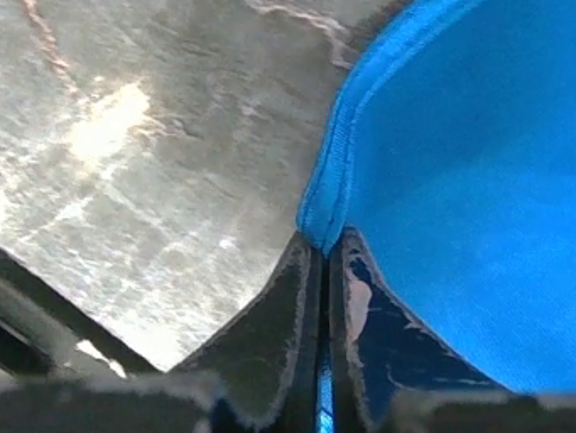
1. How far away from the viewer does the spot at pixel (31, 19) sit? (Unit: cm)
~12.4 centimeters
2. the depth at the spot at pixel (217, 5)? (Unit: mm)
~125 millimeters
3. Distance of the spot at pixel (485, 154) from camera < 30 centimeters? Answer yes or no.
Yes
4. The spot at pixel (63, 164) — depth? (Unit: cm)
~14.3 centimeters
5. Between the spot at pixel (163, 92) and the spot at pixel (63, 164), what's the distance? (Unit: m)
~0.025 meters
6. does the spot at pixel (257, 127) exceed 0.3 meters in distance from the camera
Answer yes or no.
No
